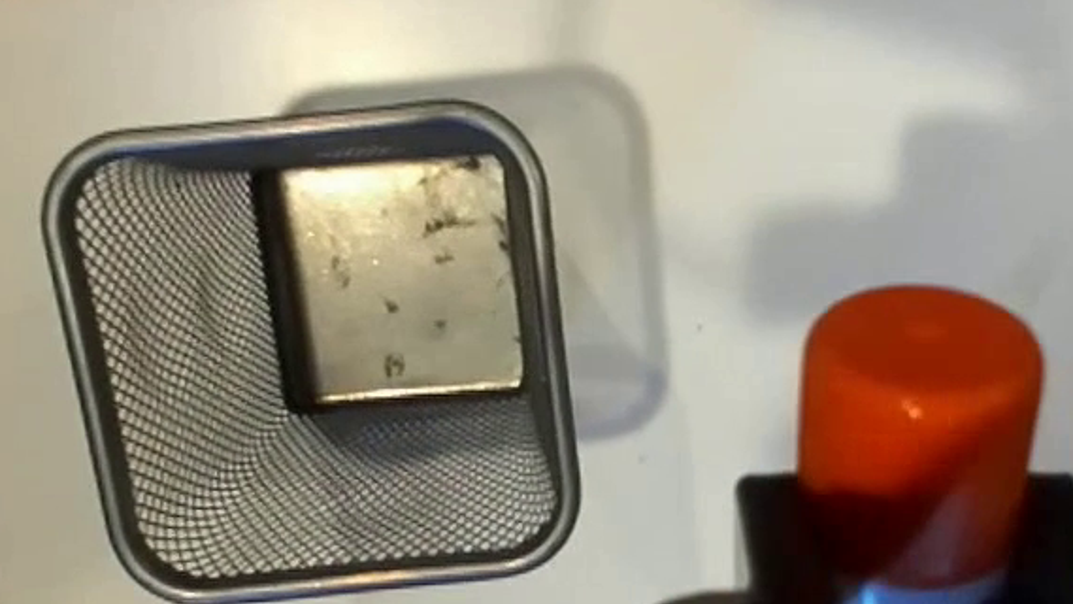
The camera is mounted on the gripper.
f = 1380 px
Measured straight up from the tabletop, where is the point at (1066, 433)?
about 0.0 cm
